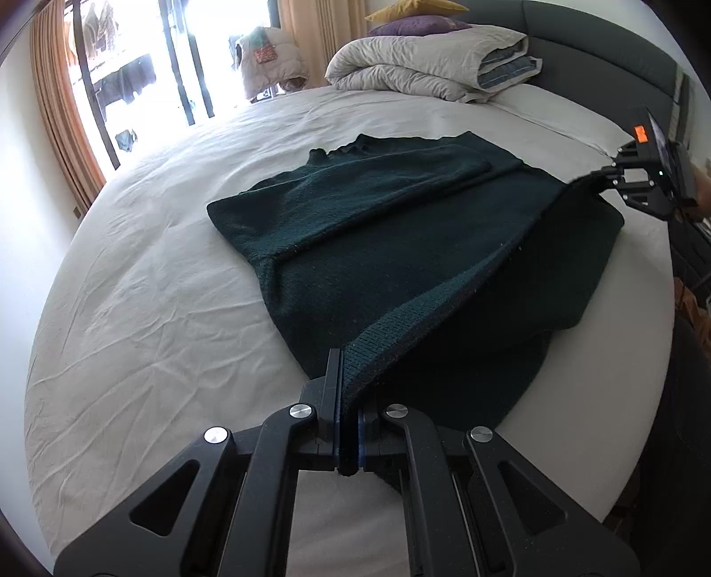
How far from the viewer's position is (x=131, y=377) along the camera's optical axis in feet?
0.54

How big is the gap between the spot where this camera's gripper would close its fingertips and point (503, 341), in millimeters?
106

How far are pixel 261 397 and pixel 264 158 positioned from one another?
435mm

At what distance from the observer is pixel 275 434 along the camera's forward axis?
65mm

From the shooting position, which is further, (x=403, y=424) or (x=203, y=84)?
(x=203, y=84)

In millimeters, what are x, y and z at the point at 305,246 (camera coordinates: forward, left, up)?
(241, 40, 37)

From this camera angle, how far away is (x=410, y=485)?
5.0 cm

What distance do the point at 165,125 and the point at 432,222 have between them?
2.73 meters

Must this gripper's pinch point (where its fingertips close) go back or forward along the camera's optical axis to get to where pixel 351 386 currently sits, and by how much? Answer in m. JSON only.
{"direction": "back", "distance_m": 0.039}

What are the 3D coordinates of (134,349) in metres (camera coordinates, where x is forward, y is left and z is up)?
(0.184, 0.194, -0.055)

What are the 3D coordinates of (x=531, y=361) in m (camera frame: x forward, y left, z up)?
(0.157, -0.127, -0.052)

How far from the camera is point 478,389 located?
14.9 cm

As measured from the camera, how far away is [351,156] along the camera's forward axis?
40.7 cm

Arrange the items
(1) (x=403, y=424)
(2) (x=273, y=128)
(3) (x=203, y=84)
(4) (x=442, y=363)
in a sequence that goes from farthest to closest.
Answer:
(3) (x=203, y=84) > (2) (x=273, y=128) > (4) (x=442, y=363) > (1) (x=403, y=424)

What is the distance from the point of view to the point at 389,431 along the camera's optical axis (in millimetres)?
74

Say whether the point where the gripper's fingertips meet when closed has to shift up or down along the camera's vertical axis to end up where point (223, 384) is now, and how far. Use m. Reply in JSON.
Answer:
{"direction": "down", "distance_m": 0.031}

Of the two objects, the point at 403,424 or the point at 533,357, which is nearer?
the point at 403,424

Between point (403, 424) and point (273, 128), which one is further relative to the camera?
point (273, 128)

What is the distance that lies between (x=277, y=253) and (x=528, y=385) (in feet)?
0.74

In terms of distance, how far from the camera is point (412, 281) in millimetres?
208

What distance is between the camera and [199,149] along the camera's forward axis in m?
0.58

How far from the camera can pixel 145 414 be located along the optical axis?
0.14 m

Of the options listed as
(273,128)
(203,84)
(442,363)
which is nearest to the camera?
(442,363)

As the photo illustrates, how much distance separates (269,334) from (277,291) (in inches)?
1.41

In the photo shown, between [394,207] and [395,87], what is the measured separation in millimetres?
1116

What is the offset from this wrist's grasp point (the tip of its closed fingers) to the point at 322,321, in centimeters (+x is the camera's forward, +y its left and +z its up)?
(6.0, 2.0, 1.1)

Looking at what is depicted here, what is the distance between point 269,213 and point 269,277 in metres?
0.11
